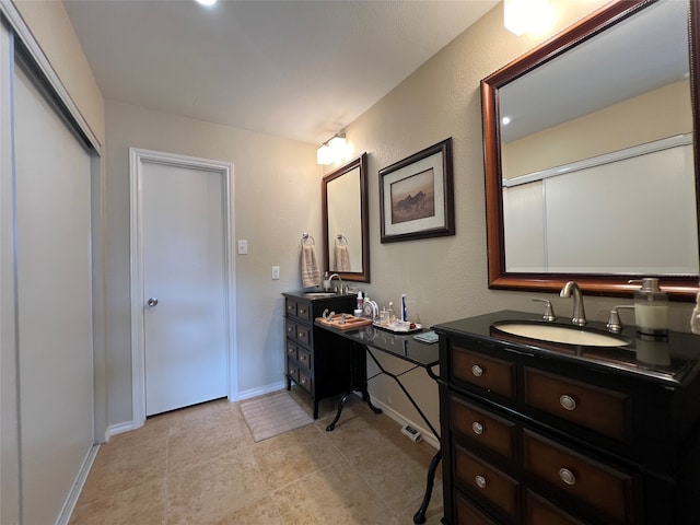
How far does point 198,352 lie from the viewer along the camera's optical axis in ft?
8.16

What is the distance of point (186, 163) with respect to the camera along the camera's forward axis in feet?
7.84

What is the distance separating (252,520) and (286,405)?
3.54 ft

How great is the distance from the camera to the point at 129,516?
1.39 m

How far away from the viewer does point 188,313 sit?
96.4 inches

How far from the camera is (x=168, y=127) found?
7.59 feet

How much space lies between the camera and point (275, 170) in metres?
2.74

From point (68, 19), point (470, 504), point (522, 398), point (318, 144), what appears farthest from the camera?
point (318, 144)

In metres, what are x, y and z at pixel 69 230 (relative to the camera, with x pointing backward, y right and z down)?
(-1.55, -1.54, -0.18)

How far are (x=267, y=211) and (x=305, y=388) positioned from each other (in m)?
1.63

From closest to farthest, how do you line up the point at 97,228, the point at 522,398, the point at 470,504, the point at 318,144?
the point at 522,398
the point at 470,504
the point at 97,228
the point at 318,144

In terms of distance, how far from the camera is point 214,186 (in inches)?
101

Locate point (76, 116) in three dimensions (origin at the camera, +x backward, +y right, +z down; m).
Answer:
(-1.50, -1.45, -0.77)

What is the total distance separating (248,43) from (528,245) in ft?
6.10

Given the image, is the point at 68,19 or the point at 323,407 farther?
the point at 323,407

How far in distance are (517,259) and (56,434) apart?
7.70ft

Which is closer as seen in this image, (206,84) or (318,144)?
(206,84)

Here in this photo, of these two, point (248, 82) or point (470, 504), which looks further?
point (248, 82)

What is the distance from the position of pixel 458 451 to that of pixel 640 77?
5.11ft

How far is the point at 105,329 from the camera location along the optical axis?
2.01 metres

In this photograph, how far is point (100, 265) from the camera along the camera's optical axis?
1932mm

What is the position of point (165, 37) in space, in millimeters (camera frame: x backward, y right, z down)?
(-1562, -1015, -1238)

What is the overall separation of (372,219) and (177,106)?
177 cm
